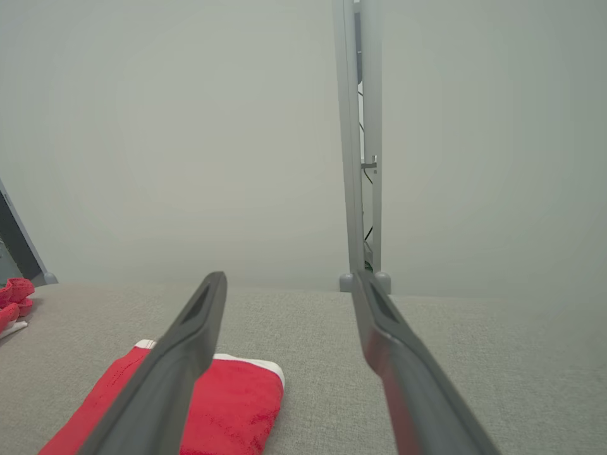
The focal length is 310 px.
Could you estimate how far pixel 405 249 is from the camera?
2.205 feet

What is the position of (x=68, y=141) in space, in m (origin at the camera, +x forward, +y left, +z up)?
(0.718, 0.573, 0.211)

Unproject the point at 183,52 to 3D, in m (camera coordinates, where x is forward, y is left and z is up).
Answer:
(0.592, 0.234, 0.344)

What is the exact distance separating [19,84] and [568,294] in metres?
1.274

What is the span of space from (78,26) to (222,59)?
0.332 metres

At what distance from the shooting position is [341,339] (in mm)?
342

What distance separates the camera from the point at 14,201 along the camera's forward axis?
832mm

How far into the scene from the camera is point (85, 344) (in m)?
0.369

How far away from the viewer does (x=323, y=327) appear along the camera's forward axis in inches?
14.36

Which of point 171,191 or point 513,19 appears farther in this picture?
point 171,191

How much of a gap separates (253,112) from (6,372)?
0.548 m

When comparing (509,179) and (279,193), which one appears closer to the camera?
(509,179)

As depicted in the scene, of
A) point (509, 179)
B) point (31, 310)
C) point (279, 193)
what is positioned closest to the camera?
point (31, 310)

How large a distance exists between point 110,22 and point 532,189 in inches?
33.86

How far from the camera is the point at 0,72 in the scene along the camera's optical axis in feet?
2.213

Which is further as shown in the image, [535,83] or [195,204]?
[195,204]

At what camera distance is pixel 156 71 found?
24.26 inches

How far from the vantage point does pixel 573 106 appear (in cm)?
49.6

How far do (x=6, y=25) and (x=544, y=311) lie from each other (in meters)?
1.127

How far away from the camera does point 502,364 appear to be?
294 millimetres

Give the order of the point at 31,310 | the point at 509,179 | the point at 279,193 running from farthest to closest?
the point at 279,193 > the point at 509,179 > the point at 31,310

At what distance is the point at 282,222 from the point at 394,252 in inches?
9.86

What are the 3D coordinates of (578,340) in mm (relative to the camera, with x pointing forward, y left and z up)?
(317, -274, -113)
